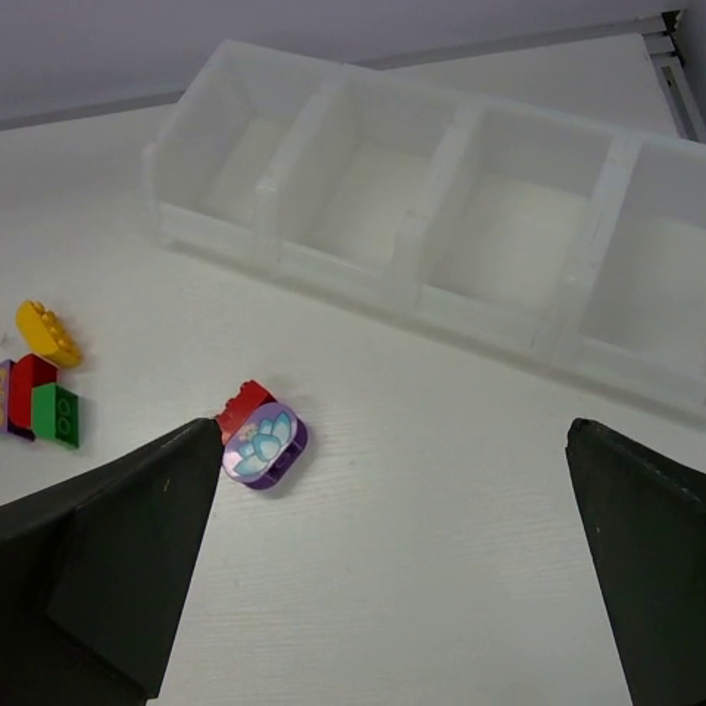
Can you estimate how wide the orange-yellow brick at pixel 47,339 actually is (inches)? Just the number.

1.1

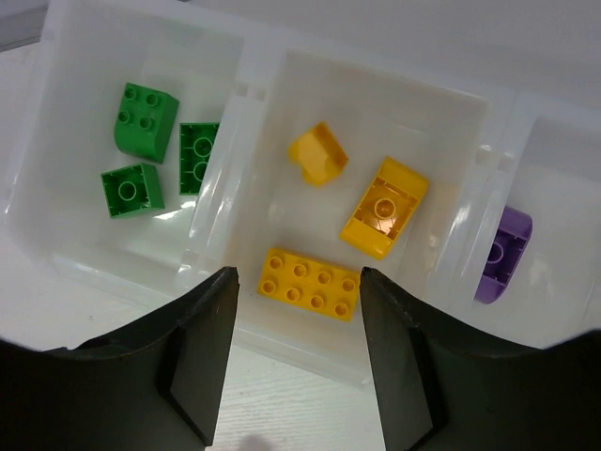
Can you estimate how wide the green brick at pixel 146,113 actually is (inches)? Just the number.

1.4

